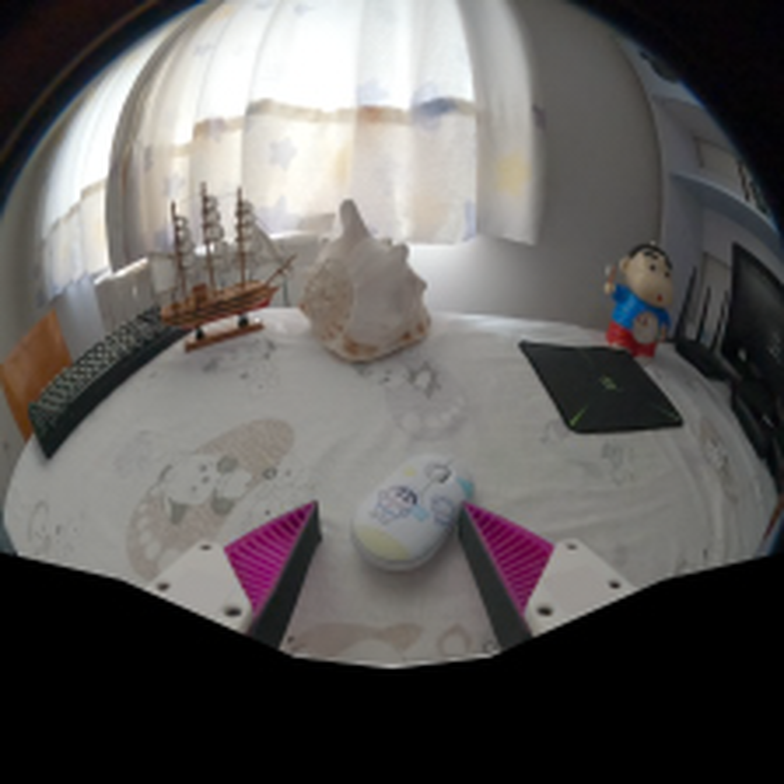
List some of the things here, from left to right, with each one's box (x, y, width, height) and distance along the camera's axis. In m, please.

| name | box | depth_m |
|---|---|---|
| wooden model sailing ship | [154, 186, 140, 164] | 0.368 |
| large conch shell | [301, 200, 129, 160] | 0.347 |
| black mouse pad | [518, 340, 164, 94] | 0.345 |

